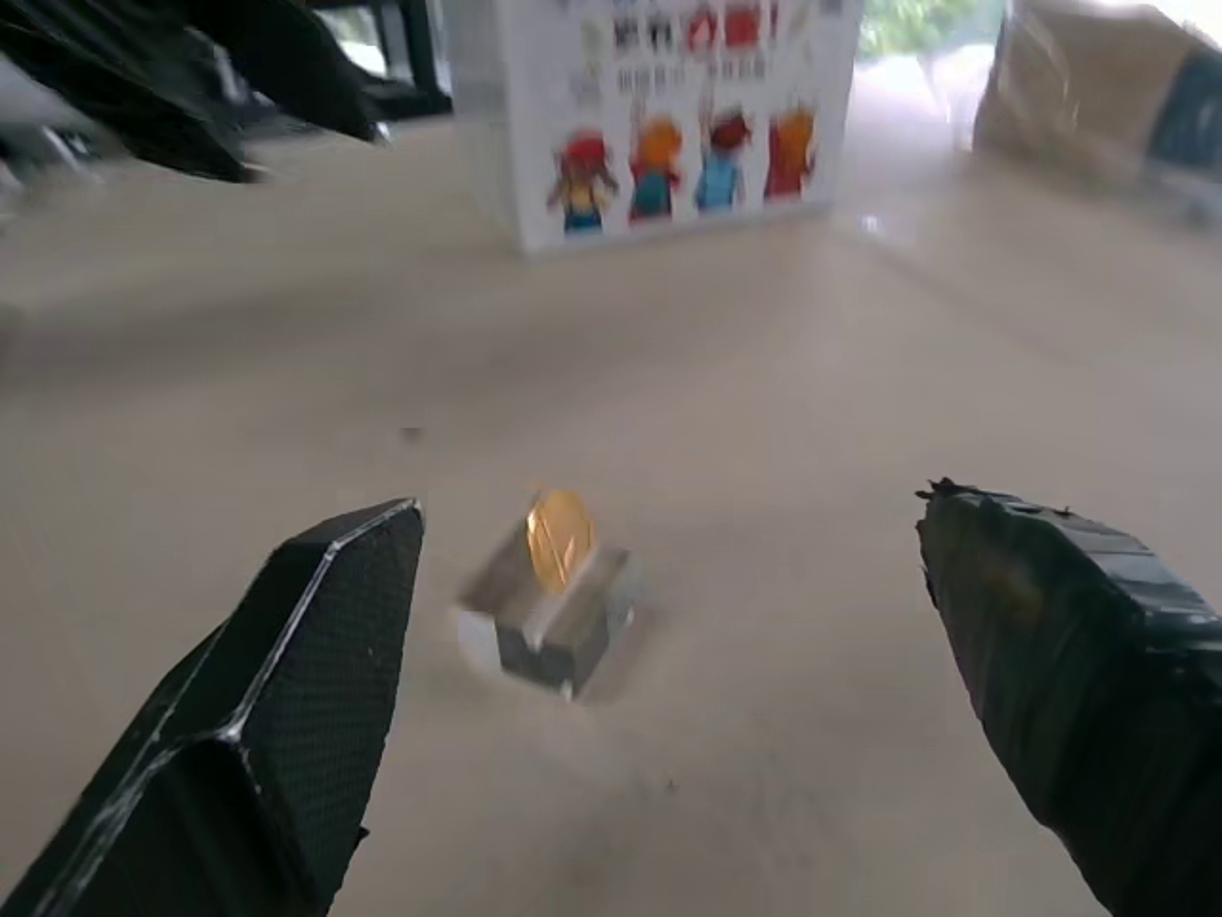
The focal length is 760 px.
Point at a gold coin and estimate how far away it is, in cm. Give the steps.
Location: (558, 520)
Opposite edges: (527, 541), (592, 541)
Apparent size = 592 - 527 = 65 px
Physical size ≈ 1.5 cm
Depth = focal length · physical size / apparent size = 760 · 1.5 / 65 = 17.5 cm
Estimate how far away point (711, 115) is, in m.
0.324
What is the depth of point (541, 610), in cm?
15.9
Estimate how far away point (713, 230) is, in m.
0.341
